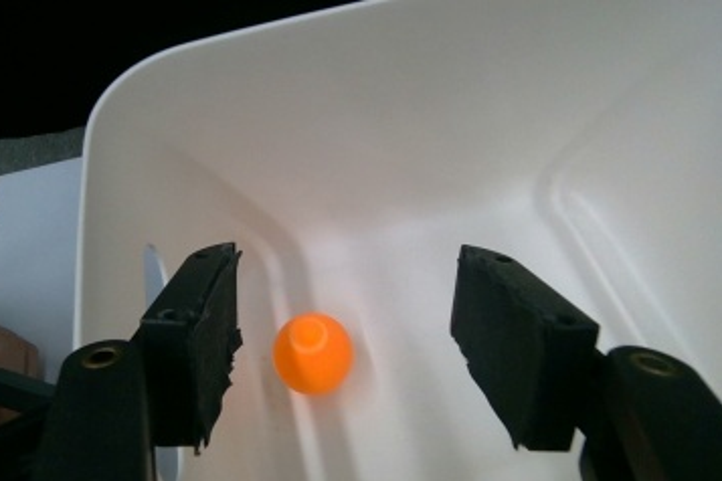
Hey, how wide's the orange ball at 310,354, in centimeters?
roughly 4.0 cm

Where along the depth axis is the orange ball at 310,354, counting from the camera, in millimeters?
roughly 216 mm

